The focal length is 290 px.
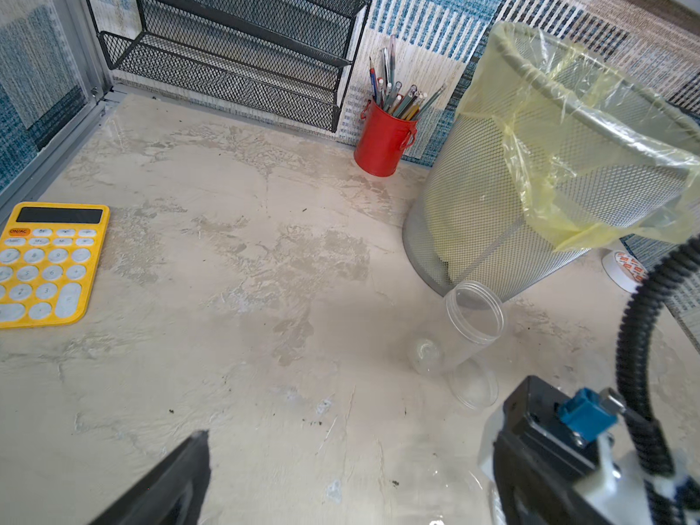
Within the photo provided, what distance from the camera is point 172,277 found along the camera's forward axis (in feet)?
1.12

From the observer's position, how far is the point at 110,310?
307mm

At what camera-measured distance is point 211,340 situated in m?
0.32

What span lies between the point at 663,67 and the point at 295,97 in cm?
66.4

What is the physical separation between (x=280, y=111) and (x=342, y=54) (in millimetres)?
146

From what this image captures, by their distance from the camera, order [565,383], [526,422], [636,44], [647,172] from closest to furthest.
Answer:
[526,422], [647,172], [565,383], [636,44]

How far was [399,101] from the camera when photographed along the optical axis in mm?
484

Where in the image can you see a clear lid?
(472, 386)

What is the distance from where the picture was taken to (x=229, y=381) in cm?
30.6

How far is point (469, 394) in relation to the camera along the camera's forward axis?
0.37m

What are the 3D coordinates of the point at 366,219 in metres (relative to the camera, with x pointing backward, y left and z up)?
(-0.472, -0.027, 0.066)

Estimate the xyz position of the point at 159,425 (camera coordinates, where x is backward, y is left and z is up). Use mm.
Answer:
(-274, 172, -138)

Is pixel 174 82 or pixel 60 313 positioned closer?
pixel 60 313

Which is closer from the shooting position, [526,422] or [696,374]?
[526,422]

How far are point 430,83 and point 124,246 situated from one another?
531 millimetres

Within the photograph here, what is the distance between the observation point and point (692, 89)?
526 mm

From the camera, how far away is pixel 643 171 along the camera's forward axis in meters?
0.23

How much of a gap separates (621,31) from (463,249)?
18.20 inches
